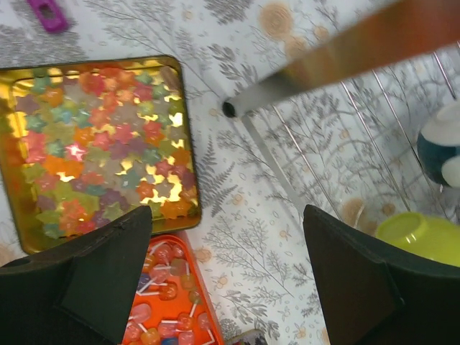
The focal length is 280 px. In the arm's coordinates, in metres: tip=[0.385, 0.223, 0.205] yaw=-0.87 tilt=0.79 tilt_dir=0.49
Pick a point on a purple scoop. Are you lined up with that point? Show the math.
Purple scoop: at (47, 11)
Where the gripper would land if it went straight down: (198, 175)
Error right in the image ~ -0.142 m
Error up in the image ~ 0.160 m
Image right, in the arm's axes = (cos(yaw), sin(yaw)) = (cos(-0.87), sin(-0.87)) = (0.645, -0.764)
Image up, in the arm's axes = (-sin(yaw), cos(yaw)) = (0.764, 0.645)
Move = error right * image right + error up * image up = -0.142 * (0.645, -0.764) + 0.160 * (0.764, 0.645) = (0.031, 0.212) m
New position = tip + move = (0.385, 0.223) + (0.031, 0.212) = (0.416, 0.435) m
Distance to move = sqrt(0.031**2 + 0.212**2) = 0.214 m
Lined up (within 0.02 m)? 0.214 >= 0.02, so no
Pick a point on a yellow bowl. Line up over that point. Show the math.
Yellow bowl: at (430, 237)
Where the gripper would land if it went straight down: (198, 175)
Error right in the image ~ 0.221 m
Error up in the image ~ -0.057 m
Image right, in the arm's axes = (cos(yaw), sin(yaw)) = (cos(-0.87), sin(-0.87)) = (0.645, -0.764)
Image up, in the arm's axes = (-sin(yaw), cos(yaw)) = (0.764, 0.645)
Move = error right * image right + error up * image up = 0.221 * (0.645, -0.764) + (-0.057) * (0.764, 0.645) = (0.099, -0.206) m
New position = tip + move = (0.385, 0.223) + (0.099, -0.206) = (0.484, 0.017) m
Distance to move = sqrt(0.099**2 + (-0.206)**2) = 0.229 m
Lined up before moving (within 0.02 m)? 0.229 >= 0.02, so no
